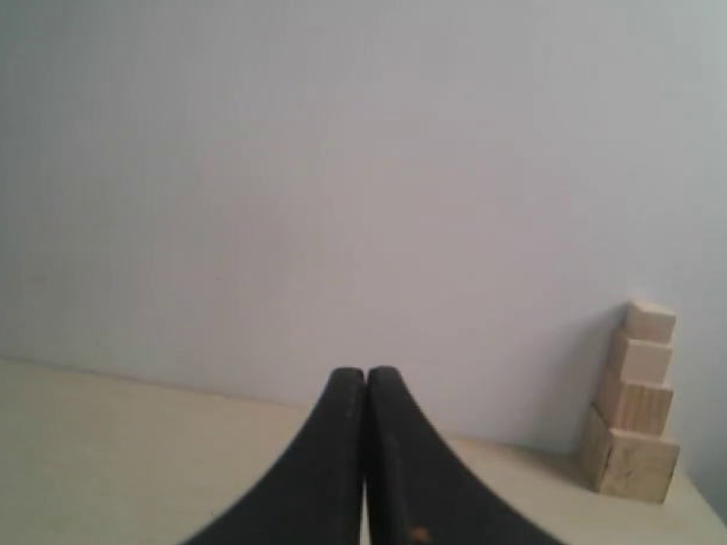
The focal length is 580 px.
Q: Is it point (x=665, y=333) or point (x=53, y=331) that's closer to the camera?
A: point (x=665, y=333)
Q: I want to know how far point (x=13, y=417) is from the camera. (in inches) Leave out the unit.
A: 26.7
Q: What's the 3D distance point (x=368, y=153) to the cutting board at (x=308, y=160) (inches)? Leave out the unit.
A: Not in frame
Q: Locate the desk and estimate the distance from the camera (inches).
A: (x=94, y=436), 26.2 inches
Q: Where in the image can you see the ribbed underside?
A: Not in the image
